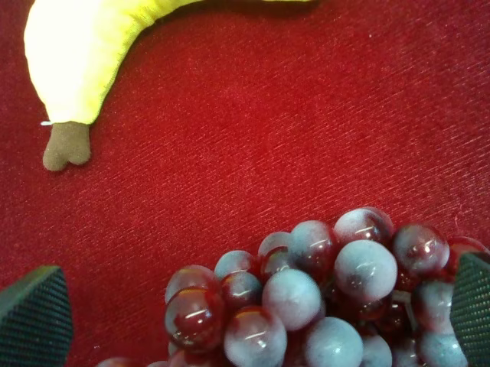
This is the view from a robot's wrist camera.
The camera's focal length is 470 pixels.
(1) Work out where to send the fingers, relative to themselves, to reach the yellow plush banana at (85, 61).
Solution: Left by 82 millimeters, then up by 36 millimeters, then forward by 140 millimeters.
